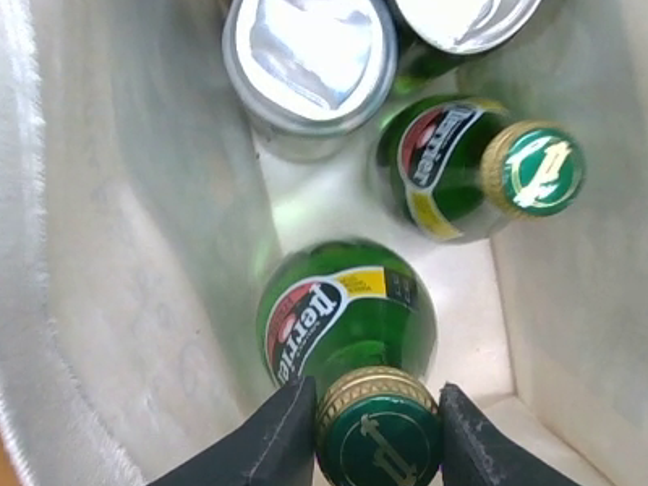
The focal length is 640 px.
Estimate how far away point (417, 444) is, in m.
0.130
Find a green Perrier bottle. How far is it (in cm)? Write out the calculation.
Location: (465, 167)
Opposite edges: (479, 99), (479, 237)
Size in the image = 237 − 99 = 138 px
Physical size ≈ 5.1 cm
Distance from the camera = focal length × physical size ÷ size in the image = 640 × 5.1 ÷ 138 = 23.7 cm
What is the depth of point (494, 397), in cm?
38.5
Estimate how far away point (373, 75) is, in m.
0.205
